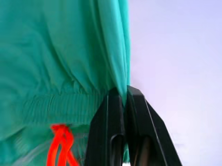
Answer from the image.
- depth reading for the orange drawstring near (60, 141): 10.5 centimetres.
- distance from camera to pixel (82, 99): 9.9 centimetres.
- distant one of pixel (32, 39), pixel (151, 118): Pixel (32, 39).
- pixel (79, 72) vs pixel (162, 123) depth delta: 3.4 centimetres.
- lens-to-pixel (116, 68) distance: 7.5 centimetres.
